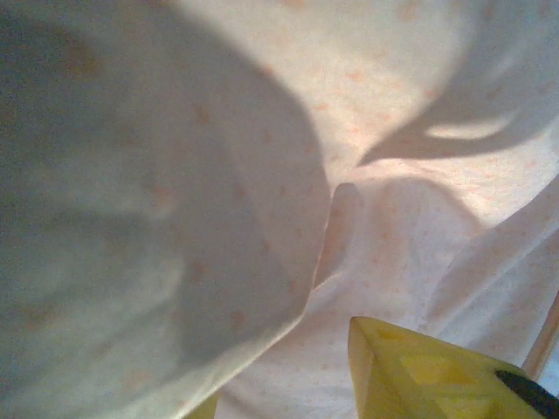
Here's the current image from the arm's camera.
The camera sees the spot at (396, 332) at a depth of 3.1 inches.
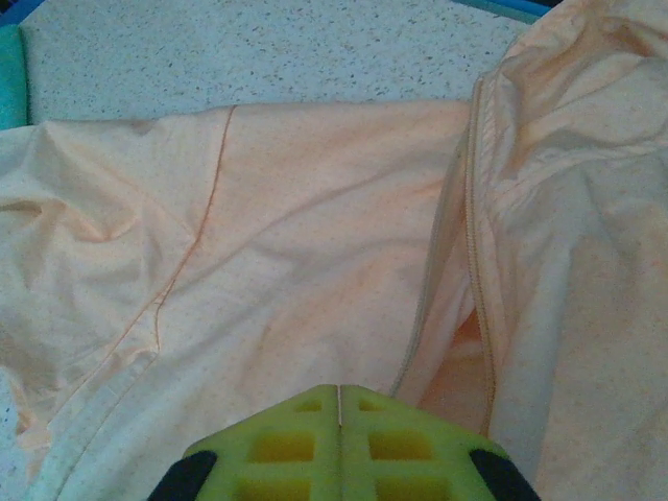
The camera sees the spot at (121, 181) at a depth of 10.2 inches.
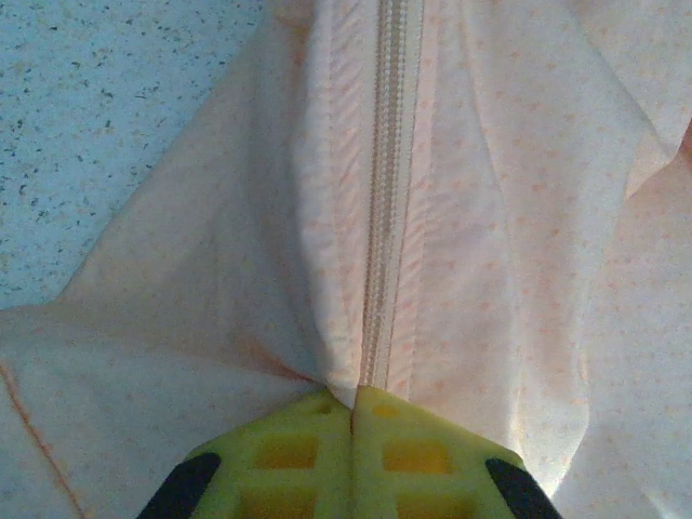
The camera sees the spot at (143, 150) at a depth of 6.7 inches.
